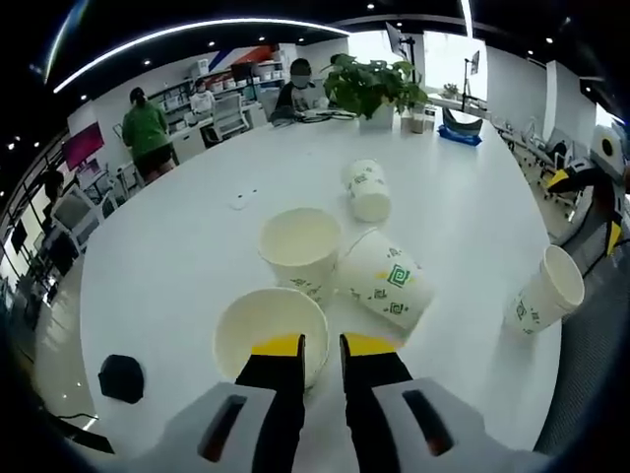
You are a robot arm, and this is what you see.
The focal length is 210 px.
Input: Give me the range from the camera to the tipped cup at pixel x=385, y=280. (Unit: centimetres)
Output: Approx. 15.7 cm.
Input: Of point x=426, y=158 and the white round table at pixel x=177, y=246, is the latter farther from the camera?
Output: Nope.
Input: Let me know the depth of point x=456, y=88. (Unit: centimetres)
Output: Approx. 256.4 cm.
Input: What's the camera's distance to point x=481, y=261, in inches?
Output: Approx. 8.6 in.
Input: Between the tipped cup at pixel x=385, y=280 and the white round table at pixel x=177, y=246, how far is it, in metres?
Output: Approx. 0.339 m.
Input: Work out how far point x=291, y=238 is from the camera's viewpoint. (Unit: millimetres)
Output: Approx. 171 mm.
